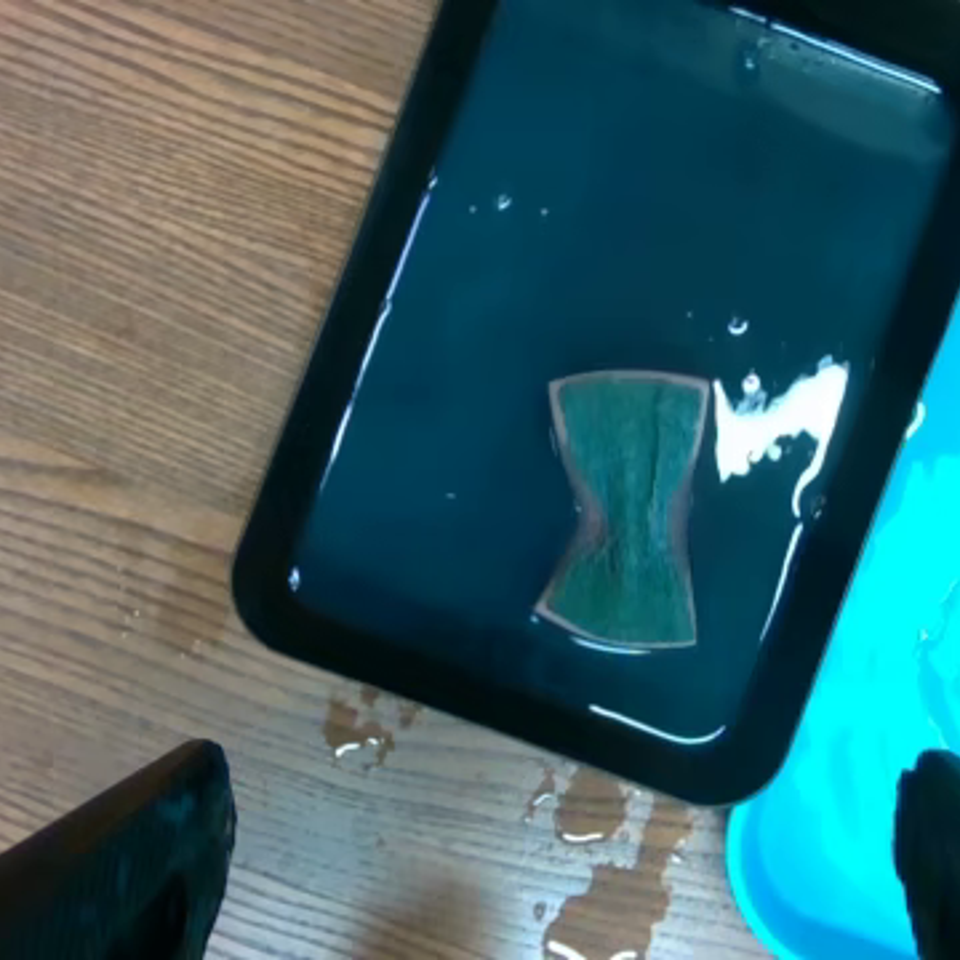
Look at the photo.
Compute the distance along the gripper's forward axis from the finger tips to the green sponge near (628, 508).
18.5 centimetres along the approach axis.

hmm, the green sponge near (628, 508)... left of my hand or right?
Hmm, right.

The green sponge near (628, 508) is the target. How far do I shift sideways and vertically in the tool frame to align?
It's 2.0 centimetres to the right and 6.3 centimetres down.

